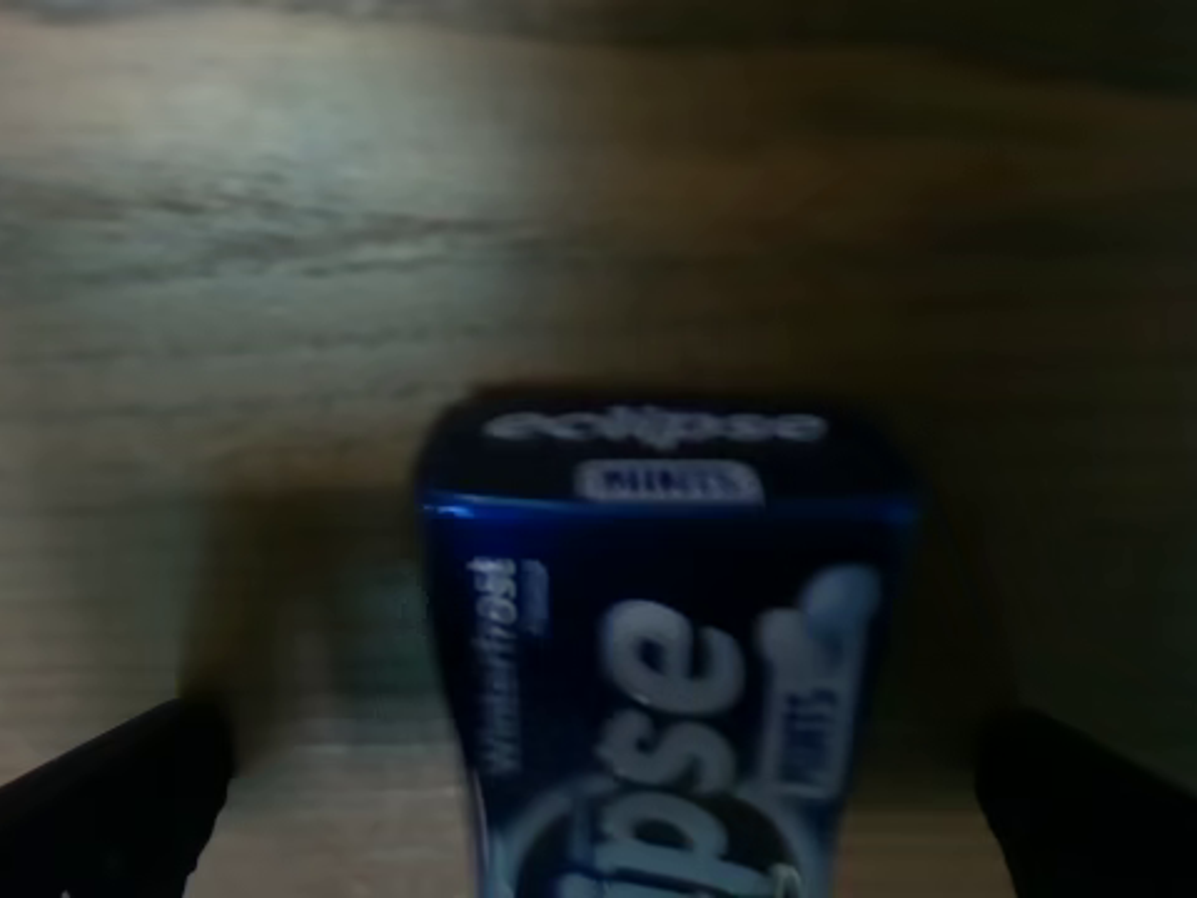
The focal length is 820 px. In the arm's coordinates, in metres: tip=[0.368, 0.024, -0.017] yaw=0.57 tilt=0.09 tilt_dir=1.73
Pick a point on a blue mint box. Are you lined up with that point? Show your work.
Blue mint box: at (664, 627)
Where the gripper would land: (611, 707)
Offset right in the image: about 0.004 m
Offset up in the image: about 0.028 m
Image right, in the arm's axes = (cos(yaw), sin(yaw)) = (cos(0.57), sin(0.57)) = (0.842, 0.540)
Image up, in the arm's axes = (-sin(yaw), cos(yaw)) = (-0.540, 0.842)
Move = offset right * image right + offset up * image up = 0.004 * (0.842, 0.540) + 0.028 * (-0.540, 0.842) = (-0.012, 0.026) m
New position = tip + move = (0.368, 0.024) + (-0.012, 0.026) = (0.356, 0.050) m
Distance to move = sqrt((-0.012)^2 + 0.026^2) = 0.029 m
Lined up (within 0.02 m)? 0.029 >= 0.02, so no
